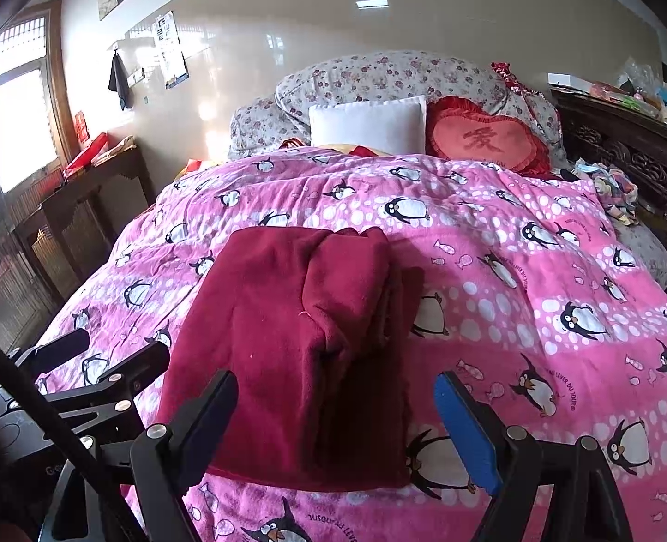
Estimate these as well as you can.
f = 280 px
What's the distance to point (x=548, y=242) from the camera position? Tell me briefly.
28.1 centimeters or so.

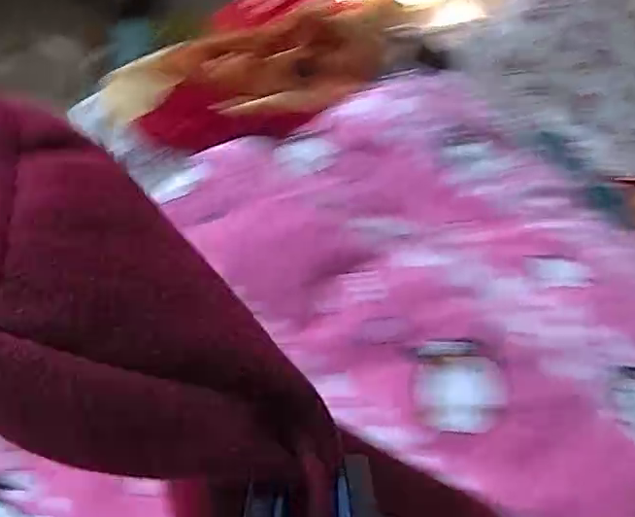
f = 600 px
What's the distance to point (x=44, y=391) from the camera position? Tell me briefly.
7.5 centimeters or so.

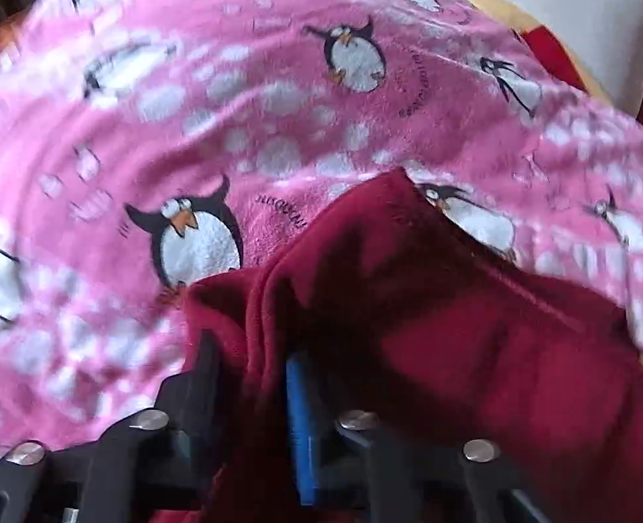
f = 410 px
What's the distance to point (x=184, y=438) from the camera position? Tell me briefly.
7.2 centimeters or so.

